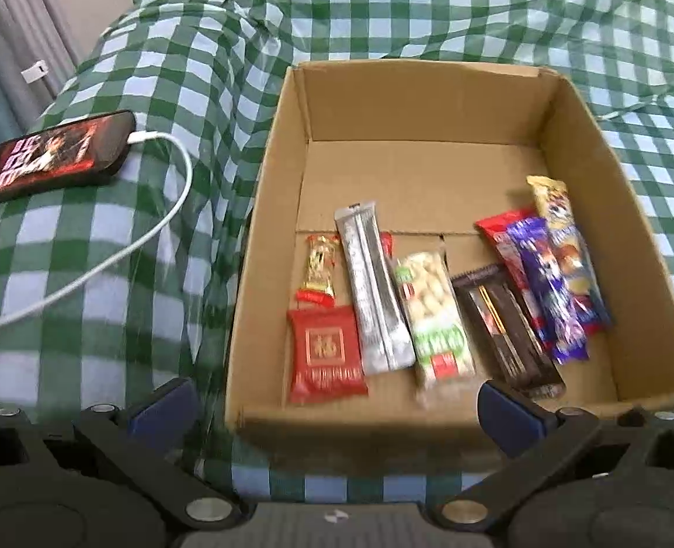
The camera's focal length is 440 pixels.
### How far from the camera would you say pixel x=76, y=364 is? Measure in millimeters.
~223 millimeters

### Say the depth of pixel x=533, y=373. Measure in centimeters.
~28.5 centimeters

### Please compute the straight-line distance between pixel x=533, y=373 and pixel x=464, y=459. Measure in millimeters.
~82 millimeters

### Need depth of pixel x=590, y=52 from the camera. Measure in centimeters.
~51.3 centimeters

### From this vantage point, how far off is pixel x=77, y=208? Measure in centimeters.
~27.1 centimeters

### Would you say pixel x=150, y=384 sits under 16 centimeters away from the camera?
no

